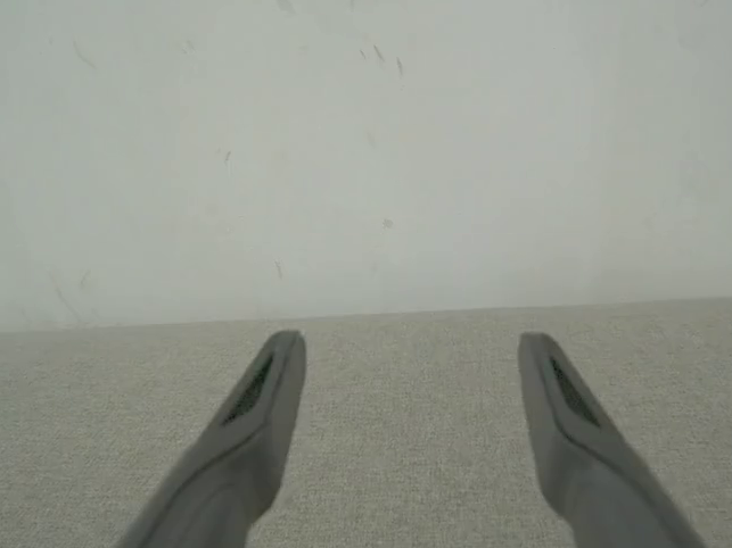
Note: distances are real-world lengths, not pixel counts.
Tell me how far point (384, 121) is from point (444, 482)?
355 mm

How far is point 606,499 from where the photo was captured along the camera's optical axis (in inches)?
2.72

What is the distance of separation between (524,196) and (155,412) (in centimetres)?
38.0

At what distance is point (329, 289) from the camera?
0.629m

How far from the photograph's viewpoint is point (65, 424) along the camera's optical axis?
367 mm

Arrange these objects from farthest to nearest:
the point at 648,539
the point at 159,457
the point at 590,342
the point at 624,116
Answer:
1. the point at 624,116
2. the point at 590,342
3. the point at 159,457
4. the point at 648,539

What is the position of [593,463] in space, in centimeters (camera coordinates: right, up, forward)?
(3.1, -2.6, 7.4)

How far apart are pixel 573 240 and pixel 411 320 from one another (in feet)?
0.731

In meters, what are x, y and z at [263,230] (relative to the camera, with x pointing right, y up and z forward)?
(-0.107, 0.046, 0.605)

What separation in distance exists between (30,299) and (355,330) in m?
0.459

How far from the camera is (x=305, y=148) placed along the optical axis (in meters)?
0.555

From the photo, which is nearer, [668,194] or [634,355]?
[634,355]

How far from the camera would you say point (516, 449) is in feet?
0.979

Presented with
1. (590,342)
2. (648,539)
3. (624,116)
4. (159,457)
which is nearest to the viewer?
(648,539)

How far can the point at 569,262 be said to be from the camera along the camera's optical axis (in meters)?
0.577

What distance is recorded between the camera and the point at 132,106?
1.830ft

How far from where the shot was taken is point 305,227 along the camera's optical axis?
0.598 meters

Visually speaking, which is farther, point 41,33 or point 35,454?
point 41,33

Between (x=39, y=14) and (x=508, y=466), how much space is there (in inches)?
21.87

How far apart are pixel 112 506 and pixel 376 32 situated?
412 mm

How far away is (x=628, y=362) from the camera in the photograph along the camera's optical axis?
0.365 metres

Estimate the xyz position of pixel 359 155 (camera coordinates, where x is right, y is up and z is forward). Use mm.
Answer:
(-6, 116, 552)
